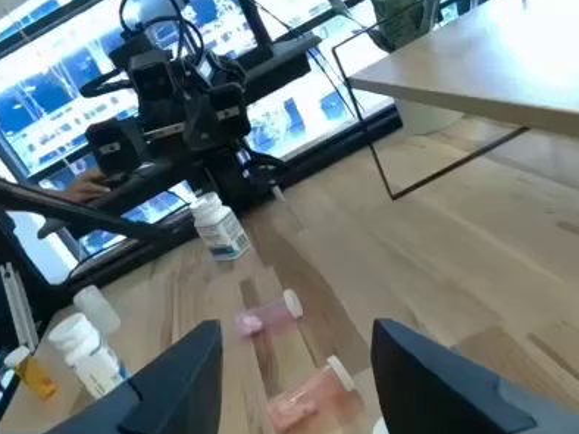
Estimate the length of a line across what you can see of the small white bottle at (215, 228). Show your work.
Physical size ≈ 5.1 cm
Edges: (202, 237), (236, 216)
Size in the image = √((236 − 202)² + (237 − 216)²) = 40 px
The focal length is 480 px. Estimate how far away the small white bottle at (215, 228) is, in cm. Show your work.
Distance = focal length × physical size / size in the image = 480 × 5.1 / 40 = 61.2 cm
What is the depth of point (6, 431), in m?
0.509
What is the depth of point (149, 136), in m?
0.563
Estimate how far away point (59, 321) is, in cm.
72.7
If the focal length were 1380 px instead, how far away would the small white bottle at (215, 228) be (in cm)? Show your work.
Distance = focal length × physical size / size in the image = 1380 × 5.1 / 40 = 175.9 cm
